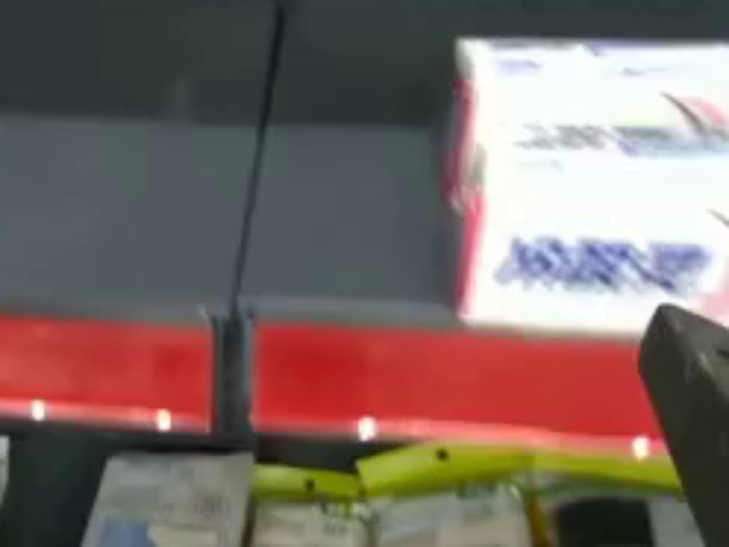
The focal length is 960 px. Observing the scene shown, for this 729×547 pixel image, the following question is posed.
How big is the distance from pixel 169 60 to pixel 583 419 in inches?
12.36

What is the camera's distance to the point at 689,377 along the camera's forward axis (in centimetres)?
13.2

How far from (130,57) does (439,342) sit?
0.29 m

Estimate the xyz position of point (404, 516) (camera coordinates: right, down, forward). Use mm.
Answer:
(30, 196, 785)

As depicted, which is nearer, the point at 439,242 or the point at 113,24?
the point at 439,242

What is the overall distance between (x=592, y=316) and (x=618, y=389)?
0.03 m

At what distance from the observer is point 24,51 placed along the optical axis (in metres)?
0.55

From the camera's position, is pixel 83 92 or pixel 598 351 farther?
pixel 83 92

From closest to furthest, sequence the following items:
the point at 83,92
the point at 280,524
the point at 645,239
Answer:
the point at 645,239, the point at 83,92, the point at 280,524

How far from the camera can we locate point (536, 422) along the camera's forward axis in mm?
378

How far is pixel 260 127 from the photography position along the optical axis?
0.50m

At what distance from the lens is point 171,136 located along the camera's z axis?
0.48 meters

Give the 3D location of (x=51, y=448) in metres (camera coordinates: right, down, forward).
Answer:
(-0.283, 0.158, 0.838)

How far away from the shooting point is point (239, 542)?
746 mm

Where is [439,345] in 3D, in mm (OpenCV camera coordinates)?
(26, 27, 367)

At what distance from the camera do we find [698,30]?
2.043ft

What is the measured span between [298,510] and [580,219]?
0.50 metres

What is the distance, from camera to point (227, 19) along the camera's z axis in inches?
23.71

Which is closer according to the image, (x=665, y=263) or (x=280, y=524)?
(x=665, y=263)

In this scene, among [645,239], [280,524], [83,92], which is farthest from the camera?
[280,524]

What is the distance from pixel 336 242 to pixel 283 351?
0.06m

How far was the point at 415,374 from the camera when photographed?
371 mm

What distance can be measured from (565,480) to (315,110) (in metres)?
0.39
